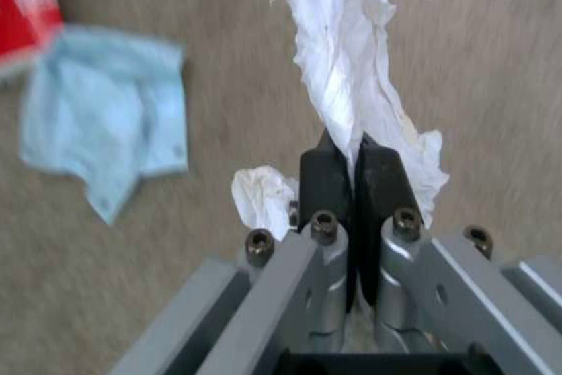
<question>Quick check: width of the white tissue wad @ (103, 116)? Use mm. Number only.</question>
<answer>118</answer>
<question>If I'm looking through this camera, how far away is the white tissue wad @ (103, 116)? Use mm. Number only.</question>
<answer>231</answer>
